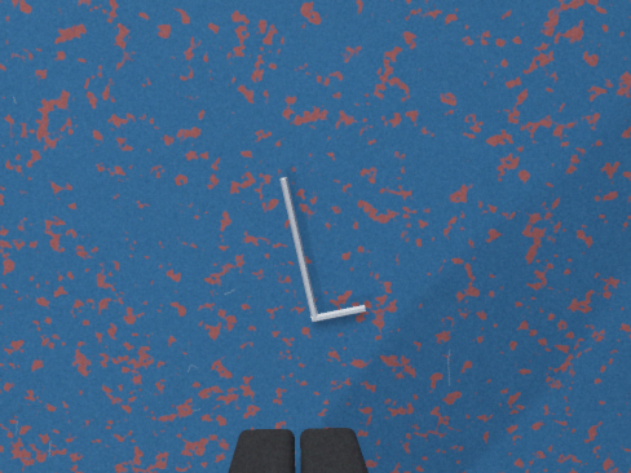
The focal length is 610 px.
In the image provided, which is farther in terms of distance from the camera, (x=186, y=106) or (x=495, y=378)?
(x=495, y=378)

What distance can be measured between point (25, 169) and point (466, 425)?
0.799 ft

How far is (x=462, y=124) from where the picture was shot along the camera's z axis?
27.0cm

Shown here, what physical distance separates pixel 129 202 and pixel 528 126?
0.180 metres

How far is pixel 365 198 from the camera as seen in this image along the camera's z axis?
0.278 m

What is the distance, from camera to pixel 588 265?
0.290 meters

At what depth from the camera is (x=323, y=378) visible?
0.988 ft

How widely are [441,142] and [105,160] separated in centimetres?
14.9

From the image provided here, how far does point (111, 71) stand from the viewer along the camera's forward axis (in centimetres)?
26.0

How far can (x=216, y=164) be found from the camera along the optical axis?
272 mm

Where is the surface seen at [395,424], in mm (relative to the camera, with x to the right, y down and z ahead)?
(40, 95, 309)

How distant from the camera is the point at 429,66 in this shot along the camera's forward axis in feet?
0.864

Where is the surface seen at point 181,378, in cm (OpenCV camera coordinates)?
(-6.6, 6.9, 29.9)

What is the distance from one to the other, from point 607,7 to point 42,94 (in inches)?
9.52

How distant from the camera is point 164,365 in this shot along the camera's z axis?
0.297m

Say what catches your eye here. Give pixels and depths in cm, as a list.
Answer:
- hex key (304, 266): 28.3 cm
